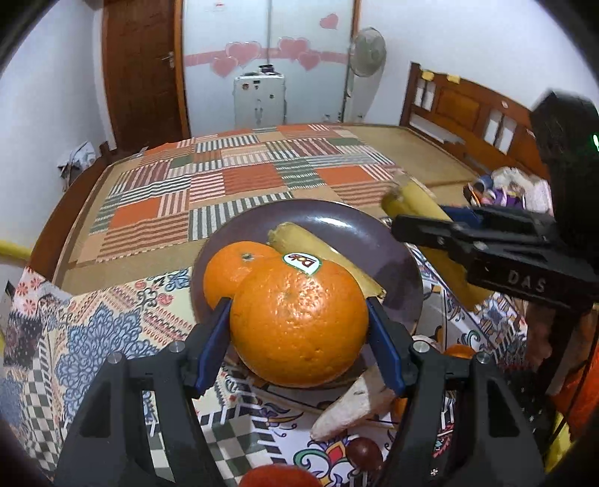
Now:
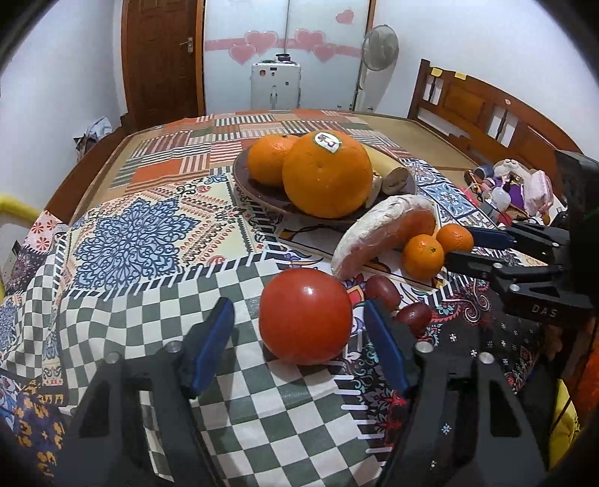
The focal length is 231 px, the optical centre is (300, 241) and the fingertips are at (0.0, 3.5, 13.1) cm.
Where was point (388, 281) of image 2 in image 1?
[368, 441]
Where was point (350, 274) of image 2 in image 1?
[332, 437]
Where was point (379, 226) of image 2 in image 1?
[364, 415]
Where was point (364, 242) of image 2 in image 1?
[346, 426]
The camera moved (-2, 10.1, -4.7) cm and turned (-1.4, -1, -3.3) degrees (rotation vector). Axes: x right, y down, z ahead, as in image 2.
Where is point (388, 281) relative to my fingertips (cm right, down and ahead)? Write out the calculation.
In image 1: (368, 441)
Lens distortion: too large to triangulate
Depth by eye ≈ 14.2 cm
Right of the camera ≈ 5.8 cm
Down from the camera ≈ 2.6 cm
From the fingertips = (right, down, depth) - fingertips = (5.8, 2.6, 14.2) - (0.0, 3.5, 13.1) = (5.8, -0.9, 1.1) cm
If I closed now, would that point be between the fingertips? no
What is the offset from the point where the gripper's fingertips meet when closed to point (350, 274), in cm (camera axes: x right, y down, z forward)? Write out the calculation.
In image 1: (332, 437)
Lens distortion: too large to triangulate
Depth by eye ≈ 15.7 cm
Right of the camera = (x - centre x) × depth / focal length = (350 - 300) × 15.7 / 231 = 3.4 cm
Down from the camera = (y - centre y) × depth / focal length = (274 - 241) × 15.7 / 231 = 2.2 cm
From the fingertips = (right, down, depth) - fingertips = (3.4, 2.2, 15.7) - (0.0, 3.5, 13.1) = (3.4, -1.3, 2.6) cm
If I closed now, would that point be between the fingertips? no
